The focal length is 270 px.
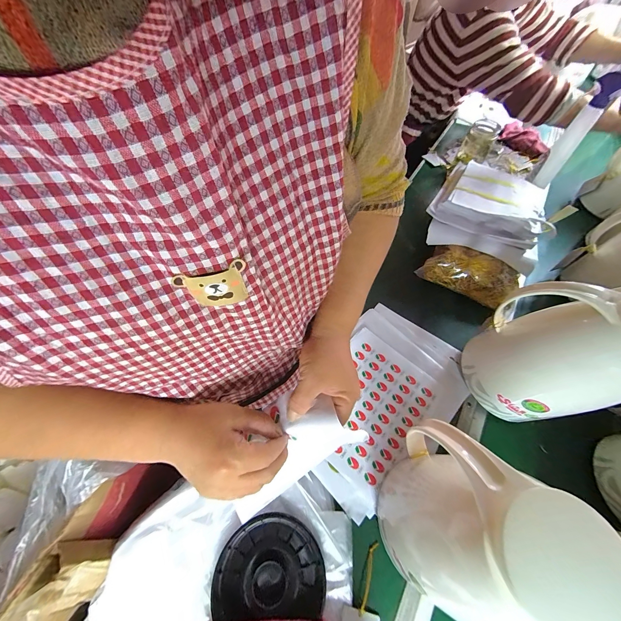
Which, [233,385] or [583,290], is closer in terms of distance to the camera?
[233,385]

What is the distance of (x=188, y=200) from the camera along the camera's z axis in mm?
141

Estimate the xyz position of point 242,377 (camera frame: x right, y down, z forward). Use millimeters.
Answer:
(-78, 76, 307)

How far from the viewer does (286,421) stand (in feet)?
0.948

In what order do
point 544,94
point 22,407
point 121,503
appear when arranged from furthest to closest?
1. point 544,94
2. point 121,503
3. point 22,407

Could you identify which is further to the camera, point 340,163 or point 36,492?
point 36,492

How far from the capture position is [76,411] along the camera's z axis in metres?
0.229

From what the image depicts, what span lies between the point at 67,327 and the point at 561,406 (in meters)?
0.541

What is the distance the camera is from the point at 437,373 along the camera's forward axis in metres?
0.509

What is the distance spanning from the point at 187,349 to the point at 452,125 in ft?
4.019

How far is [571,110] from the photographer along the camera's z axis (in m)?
0.721

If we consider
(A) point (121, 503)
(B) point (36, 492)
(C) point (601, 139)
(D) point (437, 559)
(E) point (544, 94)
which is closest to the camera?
(D) point (437, 559)

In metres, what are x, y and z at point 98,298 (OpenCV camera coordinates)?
(-0.125, -0.007, 0.159)

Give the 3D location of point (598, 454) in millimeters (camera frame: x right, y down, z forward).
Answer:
(472, 236, 442)

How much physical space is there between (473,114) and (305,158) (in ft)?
3.910

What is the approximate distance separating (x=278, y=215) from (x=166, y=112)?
90 mm

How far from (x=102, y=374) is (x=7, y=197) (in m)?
0.123

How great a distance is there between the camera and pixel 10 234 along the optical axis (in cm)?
12.9

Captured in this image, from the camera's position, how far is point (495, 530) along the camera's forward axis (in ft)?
0.668

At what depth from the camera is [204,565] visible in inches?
14.32

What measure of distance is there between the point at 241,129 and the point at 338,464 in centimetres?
45.2

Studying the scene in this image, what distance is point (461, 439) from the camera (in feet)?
0.855

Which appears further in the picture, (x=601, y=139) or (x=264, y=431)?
(x=601, y=139)
